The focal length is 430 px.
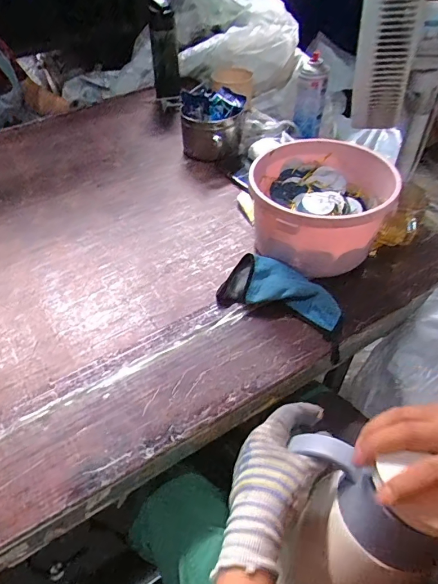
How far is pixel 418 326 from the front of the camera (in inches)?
25.76

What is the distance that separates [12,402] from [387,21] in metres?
0.757

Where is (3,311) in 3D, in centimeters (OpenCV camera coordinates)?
(-34.0, 3.2, 67.1)

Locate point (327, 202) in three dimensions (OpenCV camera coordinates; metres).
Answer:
(0.181, -0.149, 0.706)

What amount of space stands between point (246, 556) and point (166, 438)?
0.202m

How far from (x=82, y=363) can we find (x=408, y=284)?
511 millimetres

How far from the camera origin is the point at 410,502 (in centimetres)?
30.7

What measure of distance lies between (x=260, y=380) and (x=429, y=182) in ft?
5.474

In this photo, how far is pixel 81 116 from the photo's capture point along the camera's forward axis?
118.9cm

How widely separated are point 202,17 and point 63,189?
1.079 metres

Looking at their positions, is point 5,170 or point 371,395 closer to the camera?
point 371,395

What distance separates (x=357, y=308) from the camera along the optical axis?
2.080 feet

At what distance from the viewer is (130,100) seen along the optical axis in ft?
4.186

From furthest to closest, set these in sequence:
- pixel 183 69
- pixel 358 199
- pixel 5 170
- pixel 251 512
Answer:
pixel 183 69 → pixel 5 170 → pixel 358 199 → pixel 251 512

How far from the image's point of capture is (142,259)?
0.737 metres

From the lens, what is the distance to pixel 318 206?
705mm

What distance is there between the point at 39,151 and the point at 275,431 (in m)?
0.971

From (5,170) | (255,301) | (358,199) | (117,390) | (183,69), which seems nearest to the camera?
(117,390)

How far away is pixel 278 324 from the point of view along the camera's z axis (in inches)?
24.65

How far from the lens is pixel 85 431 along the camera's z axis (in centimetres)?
52.8

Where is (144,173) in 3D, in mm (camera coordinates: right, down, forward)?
(-166, -266, 949)

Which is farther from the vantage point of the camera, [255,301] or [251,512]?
[255,301]
